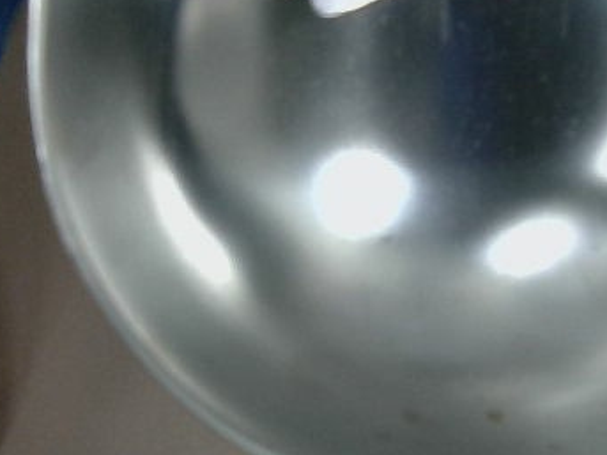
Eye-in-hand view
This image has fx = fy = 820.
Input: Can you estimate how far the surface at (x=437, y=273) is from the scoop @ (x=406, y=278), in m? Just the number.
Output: 0.005
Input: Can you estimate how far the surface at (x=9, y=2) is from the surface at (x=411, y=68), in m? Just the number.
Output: 0.168
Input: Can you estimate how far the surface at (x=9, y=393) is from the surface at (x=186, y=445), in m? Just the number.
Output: 0.067
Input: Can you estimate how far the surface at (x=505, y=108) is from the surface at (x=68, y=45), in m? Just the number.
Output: 0.062
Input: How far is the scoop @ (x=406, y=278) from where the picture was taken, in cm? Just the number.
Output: 11.7
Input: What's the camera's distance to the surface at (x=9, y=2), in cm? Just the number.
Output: 25.0
